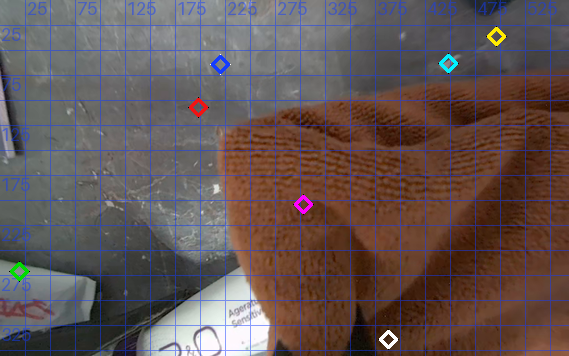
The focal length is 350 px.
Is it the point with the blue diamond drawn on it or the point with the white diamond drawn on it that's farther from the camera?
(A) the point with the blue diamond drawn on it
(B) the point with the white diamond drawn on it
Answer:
A
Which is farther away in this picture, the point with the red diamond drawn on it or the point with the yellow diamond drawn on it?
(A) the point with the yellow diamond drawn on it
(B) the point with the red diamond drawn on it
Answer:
B
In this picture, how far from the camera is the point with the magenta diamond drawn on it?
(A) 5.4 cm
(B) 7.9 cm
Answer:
B
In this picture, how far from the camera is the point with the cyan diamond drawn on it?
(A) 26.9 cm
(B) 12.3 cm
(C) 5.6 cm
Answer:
B
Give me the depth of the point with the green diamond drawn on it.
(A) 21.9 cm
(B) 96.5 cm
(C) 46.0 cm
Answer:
A
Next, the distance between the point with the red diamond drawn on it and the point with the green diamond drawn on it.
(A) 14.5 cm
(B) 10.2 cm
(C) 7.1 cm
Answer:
A
